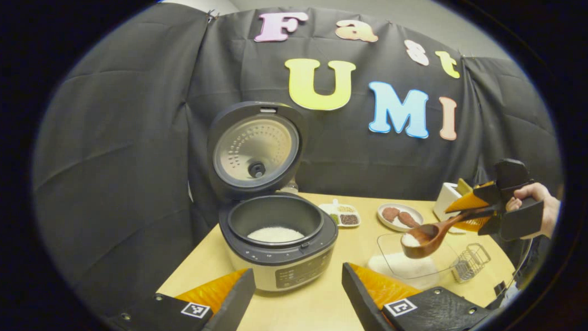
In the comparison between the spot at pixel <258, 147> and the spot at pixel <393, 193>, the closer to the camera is the spot at pixel <258, 147>.
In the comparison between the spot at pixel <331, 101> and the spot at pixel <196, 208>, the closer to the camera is the spot at pixel <331, 101>.
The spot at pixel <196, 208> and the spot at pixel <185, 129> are 0.54 m apart.
